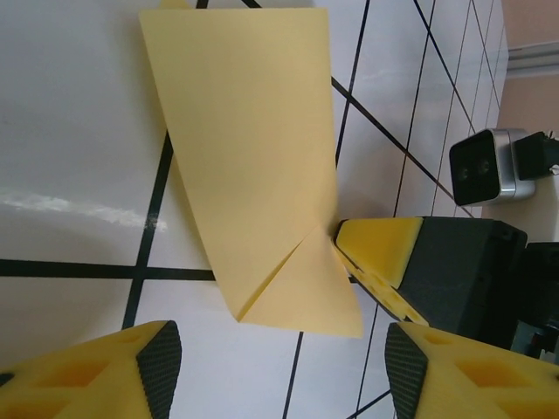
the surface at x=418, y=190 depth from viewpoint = 11.9 inches.
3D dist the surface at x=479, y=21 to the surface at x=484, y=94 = 4.2 inches.
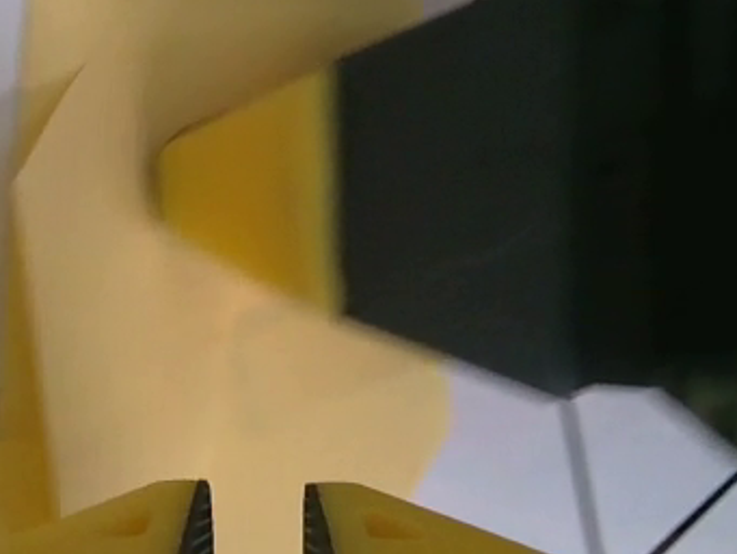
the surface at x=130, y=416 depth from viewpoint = 5.4 inches.
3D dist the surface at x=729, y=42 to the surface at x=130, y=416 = 4.0 inches.
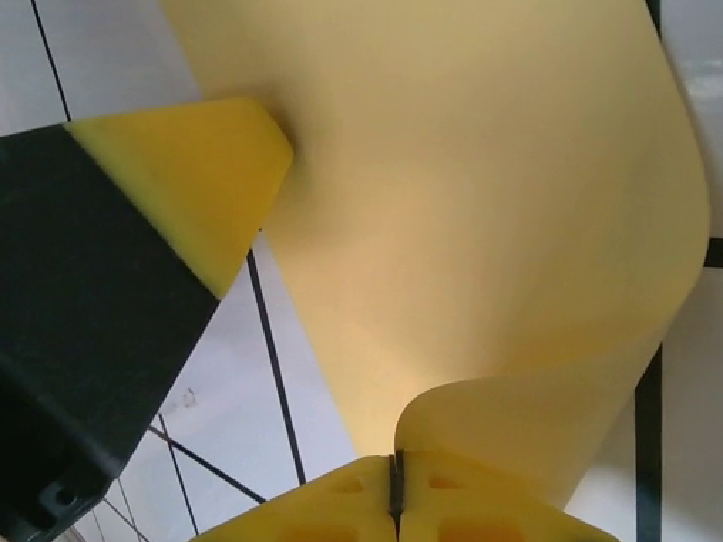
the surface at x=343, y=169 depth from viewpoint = 4.4 inches.
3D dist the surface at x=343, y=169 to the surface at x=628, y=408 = 2.6 inches.
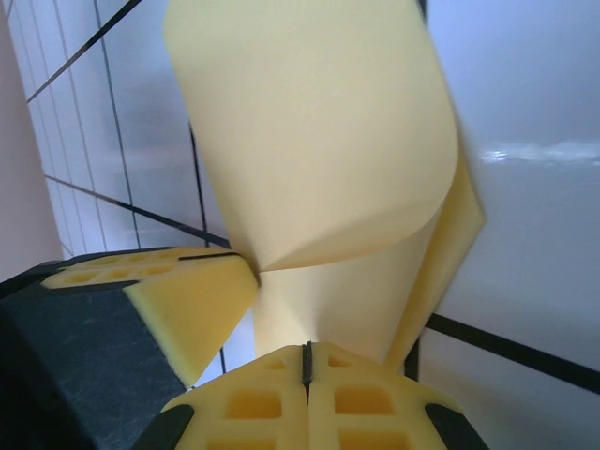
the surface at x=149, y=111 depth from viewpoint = 6.9 inches.
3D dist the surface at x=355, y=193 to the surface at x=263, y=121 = 1.5 inches.
